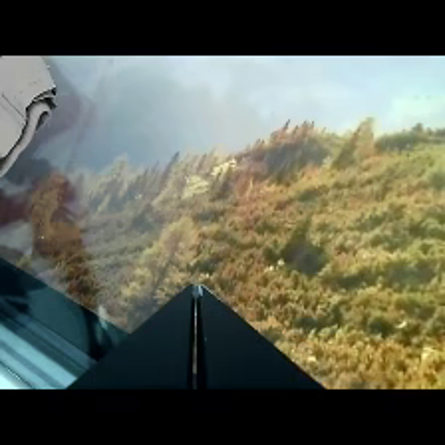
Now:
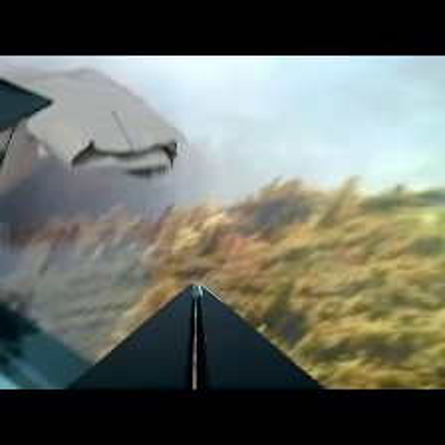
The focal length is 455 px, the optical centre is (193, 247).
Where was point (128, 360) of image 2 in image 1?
on the gripper
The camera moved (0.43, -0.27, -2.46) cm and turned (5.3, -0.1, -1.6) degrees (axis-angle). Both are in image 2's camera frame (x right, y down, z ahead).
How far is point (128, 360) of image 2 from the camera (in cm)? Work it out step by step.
Same point in image 1: it moves with the camera, so can't triangulate
Estimated depth ≈ 11.3 cm
